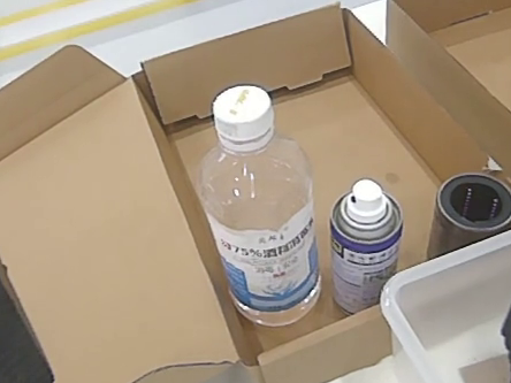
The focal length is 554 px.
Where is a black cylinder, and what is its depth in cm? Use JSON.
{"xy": [468, 212], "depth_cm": 37.9}
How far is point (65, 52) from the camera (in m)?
0.489
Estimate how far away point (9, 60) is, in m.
2.174
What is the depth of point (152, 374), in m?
0.293
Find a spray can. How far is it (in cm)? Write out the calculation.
Position in the image: (366, 246)
Endpoints: (330, 245), (399, 245)
Size in the image = 399 - 330 = 69 px
Real size ≈ 4.2 cm
Distance = focal length * real size / size in the image = 554 * 4.2 / 69 = 33.7 cm
